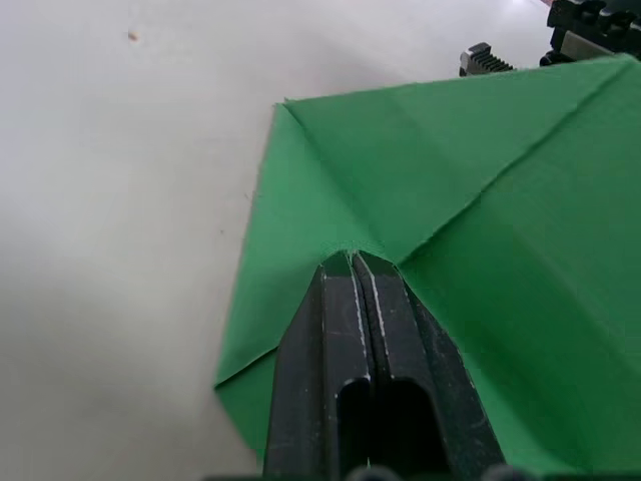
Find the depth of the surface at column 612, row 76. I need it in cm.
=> about 8.6 centimetres
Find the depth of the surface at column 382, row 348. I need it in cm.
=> about 6.1 centimetres
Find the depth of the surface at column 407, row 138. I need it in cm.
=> about 11.1 centimetres
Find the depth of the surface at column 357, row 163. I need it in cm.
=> about 12.1 centimetres
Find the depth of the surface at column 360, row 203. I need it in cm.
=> about 12.0 centimetres
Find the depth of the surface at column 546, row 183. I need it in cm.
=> about 9.5 centimetres
